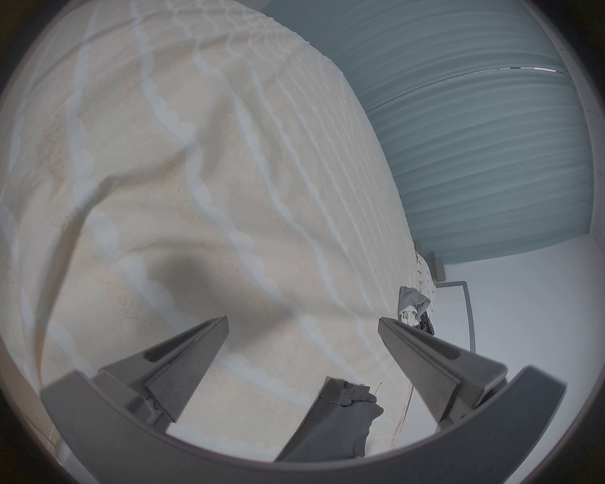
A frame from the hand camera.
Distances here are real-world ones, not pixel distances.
(1) How far is point (190, 307) away from point (187, 289)?
Solution: 13 mm
(2) How far is point (404, 198) away from point (193, 128)?
A. 1663 mm
B. 3063 mm
C. 490 mm
D. 903 mm
Solution: A.
(3) How far is point (331, 251) away from point (391, 309)?
A. 245 mm
B. 155 mm
C. 98 mm
D. 389 mm
Solution: D.
(4) Point (190, 307) and point (404, 198): which one is nearer to the camera?
A. point (190, 307)
B. point (404, 198)
Solution: A.
(5) I'd like the distance from the camera to point (391, 309).
A. 461 mm
B. 799 mm
C. 266 mm
Solution: A.
